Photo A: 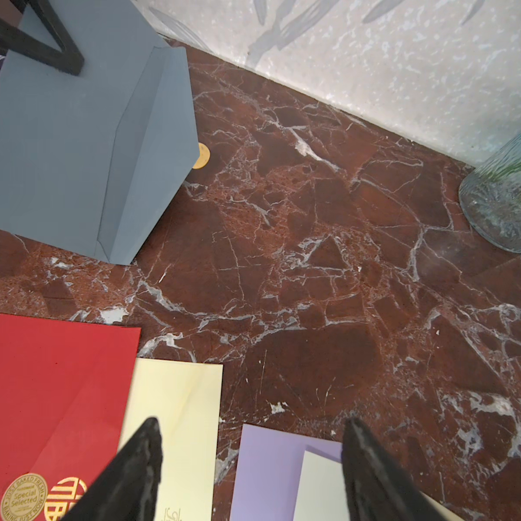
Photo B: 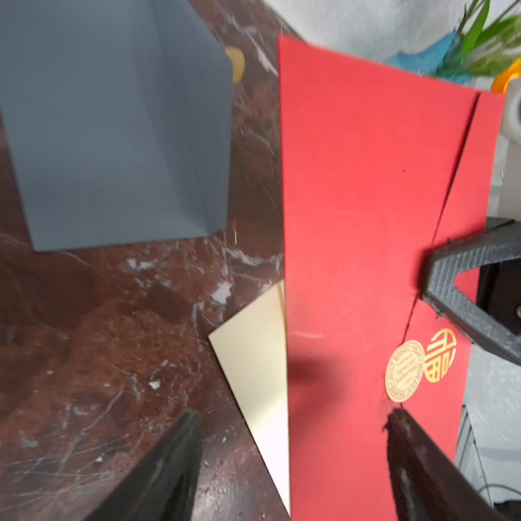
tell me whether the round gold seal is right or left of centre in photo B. Right
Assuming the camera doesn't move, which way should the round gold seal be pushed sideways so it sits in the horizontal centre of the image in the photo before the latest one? Right
